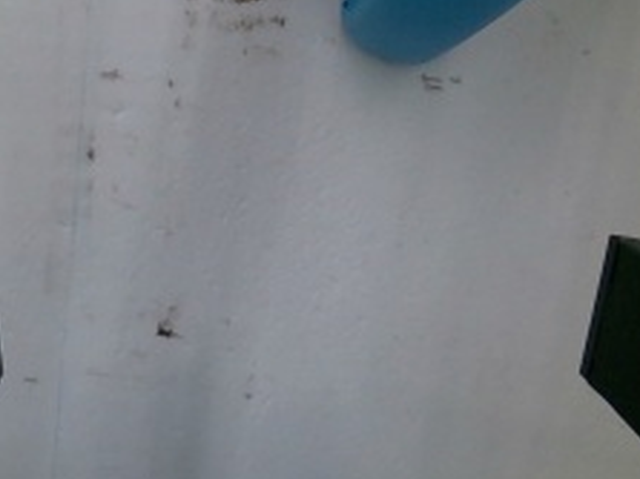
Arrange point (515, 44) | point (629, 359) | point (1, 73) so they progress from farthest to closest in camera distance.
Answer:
point (515, 44), point (1, 73), point (629, 359)

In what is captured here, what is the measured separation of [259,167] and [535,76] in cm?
11.6

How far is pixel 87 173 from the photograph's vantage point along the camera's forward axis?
0.771 ft

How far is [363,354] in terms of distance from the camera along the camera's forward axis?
0.847ft

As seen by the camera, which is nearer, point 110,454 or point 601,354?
point 601,354

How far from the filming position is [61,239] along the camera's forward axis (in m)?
0.235

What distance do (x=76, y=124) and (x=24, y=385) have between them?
0.349 ft

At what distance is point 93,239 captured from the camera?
23.7cm

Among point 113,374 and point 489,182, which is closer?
point 113,374

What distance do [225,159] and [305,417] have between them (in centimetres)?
11.0

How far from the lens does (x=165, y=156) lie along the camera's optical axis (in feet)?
0.786

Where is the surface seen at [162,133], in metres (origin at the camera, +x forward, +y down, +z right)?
(0.239, -0.042, -0.062)

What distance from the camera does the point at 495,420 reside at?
0.270m

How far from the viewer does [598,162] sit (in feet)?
0.882

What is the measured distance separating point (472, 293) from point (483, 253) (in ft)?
0.056

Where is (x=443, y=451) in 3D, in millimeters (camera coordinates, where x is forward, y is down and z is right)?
(267, 88, 50)

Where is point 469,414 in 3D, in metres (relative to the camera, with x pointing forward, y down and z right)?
(0.267, 0.072, 0.061)

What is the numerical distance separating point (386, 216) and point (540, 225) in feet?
0.210

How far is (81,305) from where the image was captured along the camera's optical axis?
9.37 inches

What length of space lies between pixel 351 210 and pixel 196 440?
0.112 metres

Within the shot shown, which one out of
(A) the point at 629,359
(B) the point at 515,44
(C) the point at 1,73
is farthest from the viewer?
(B) the point at 515,44

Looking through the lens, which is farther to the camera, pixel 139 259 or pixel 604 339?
pixel 139 259

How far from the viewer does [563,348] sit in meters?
0.272
